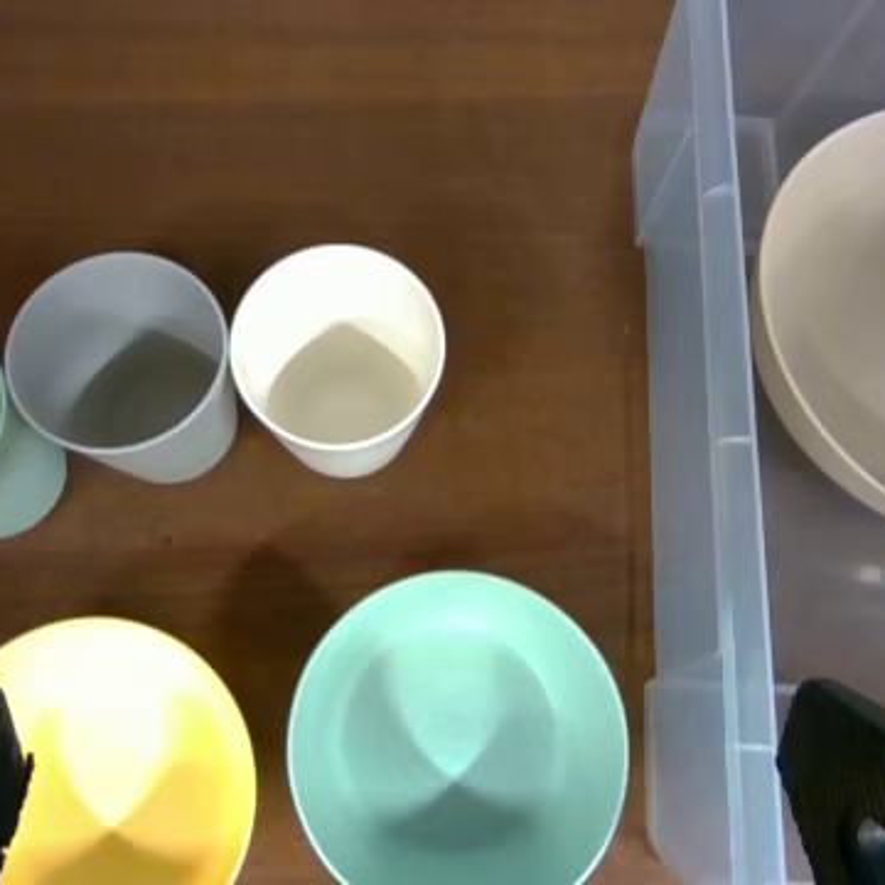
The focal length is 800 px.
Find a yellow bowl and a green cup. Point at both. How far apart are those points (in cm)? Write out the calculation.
Yellow bowl: pixel (138, 819), depth ≈ 31.1 cm
Green cup: pixel (460, 716), depth ≈ 32.6 cm
Gap across the image ≈ 13.2 cm
Depth gap = 32.6 - 31.1 = 1.5 cm
Distance = sqrt(gap across the image^2 + depth gap^2) = sqrt(13.2^2 + 1.5^2) = 13.3 cm
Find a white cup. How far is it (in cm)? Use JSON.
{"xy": [340, 333], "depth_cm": 34.6}
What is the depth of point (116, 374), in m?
0.345
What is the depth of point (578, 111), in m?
0.419
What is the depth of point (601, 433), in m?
0.365
